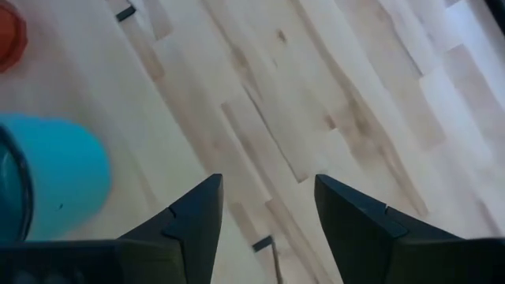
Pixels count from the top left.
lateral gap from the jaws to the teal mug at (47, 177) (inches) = 5 to the left
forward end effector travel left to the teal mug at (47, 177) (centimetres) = 4
